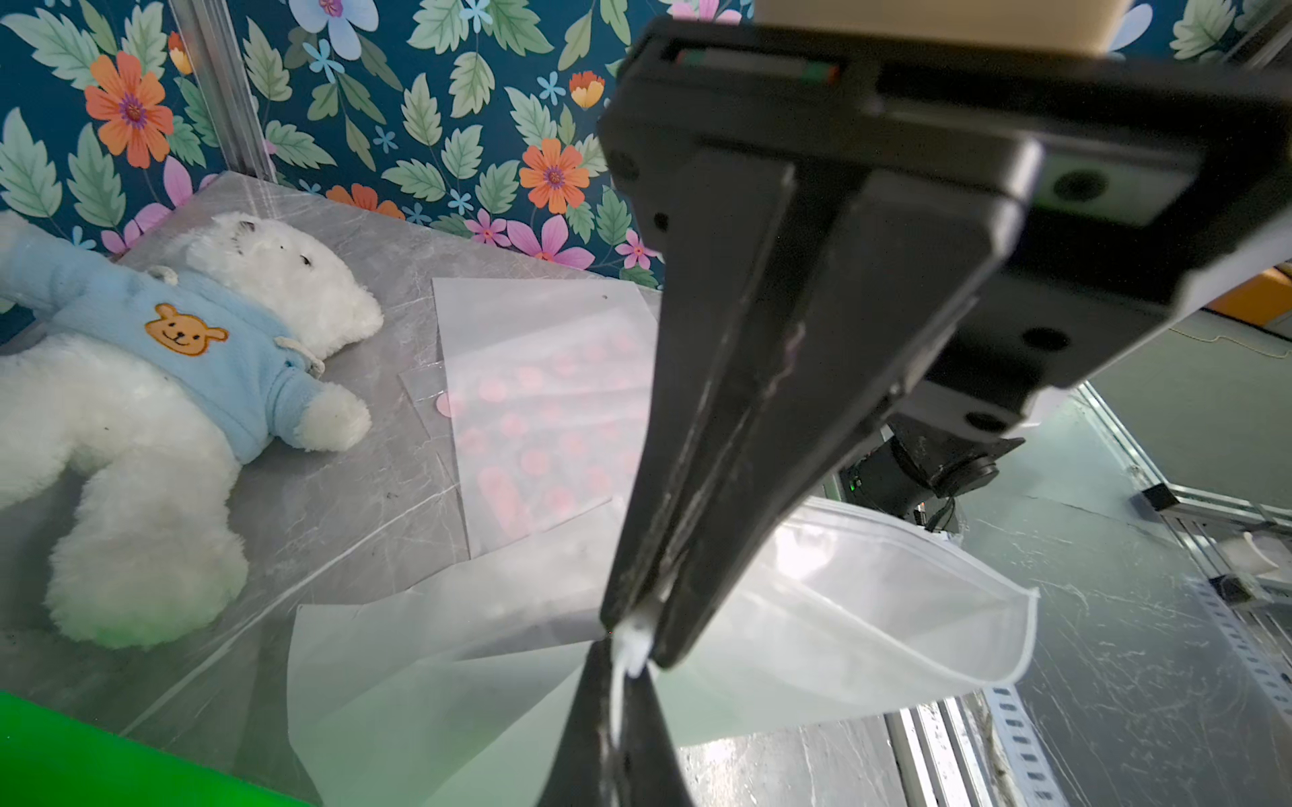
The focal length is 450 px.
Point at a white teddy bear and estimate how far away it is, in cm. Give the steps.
Location: (172, 368)
Endpoints: (191, 240), (191, 630)
Size in pixels = 630 - 240 = 390 px
Actual size ≈ 23.9 cm
Distance from the camera = focal length * actual size / size in pixels = 450 * 23.9 / 390 = 27.6 cm
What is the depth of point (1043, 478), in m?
0.589
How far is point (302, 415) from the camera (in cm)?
31.9
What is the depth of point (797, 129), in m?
0.067
